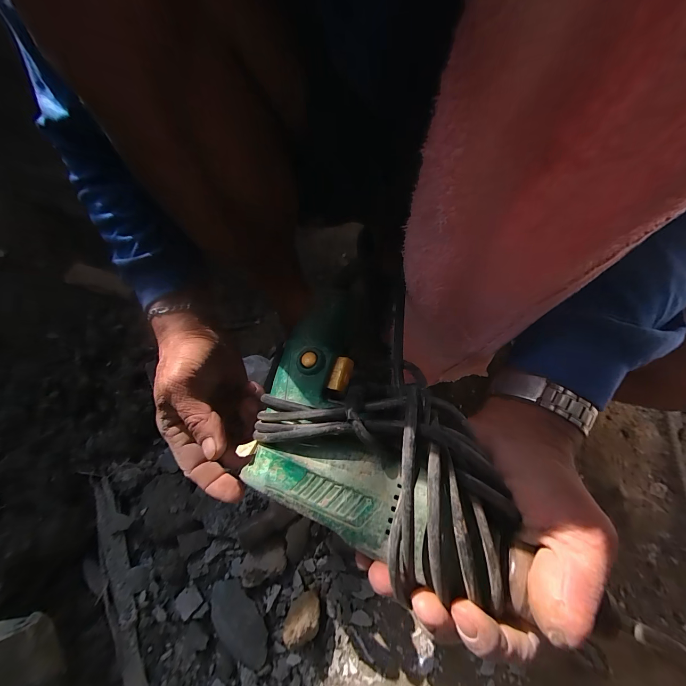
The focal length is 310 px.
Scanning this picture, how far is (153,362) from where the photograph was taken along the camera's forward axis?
52.0 cm

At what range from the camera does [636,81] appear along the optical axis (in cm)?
11.3

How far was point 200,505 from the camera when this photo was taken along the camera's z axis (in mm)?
381

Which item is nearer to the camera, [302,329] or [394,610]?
[302,329]

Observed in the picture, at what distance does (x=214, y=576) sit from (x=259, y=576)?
0.06m

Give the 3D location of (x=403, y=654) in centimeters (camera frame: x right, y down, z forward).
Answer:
(6.1, 31.2, 31.0)

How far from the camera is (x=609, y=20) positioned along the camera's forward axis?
112 mm

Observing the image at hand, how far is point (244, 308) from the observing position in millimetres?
601

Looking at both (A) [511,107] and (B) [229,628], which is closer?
(A) [511,107]

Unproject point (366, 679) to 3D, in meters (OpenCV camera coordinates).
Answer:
(0.023, 0.335, 0.307)

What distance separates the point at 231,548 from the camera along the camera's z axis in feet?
1.24

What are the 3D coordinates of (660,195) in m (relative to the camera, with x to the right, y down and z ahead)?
(0.130, -0.061, 0.126)

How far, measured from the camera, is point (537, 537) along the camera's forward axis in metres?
0.15

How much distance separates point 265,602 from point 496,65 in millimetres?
484

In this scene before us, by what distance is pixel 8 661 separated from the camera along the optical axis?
10.65 inches

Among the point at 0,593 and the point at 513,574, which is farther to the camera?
the point at 0,593

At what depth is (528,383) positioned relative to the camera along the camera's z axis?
20.4cm

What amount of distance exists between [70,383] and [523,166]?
1.952ft

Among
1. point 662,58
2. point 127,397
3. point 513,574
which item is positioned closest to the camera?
point 662,58

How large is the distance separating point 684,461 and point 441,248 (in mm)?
529

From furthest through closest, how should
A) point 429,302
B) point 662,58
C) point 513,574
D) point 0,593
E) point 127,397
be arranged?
point 127,397 > point 0,593 > point 429,302 > point 513,574 > point 662,58

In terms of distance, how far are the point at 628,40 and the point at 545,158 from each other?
41mm

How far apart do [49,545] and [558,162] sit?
1.834 ft
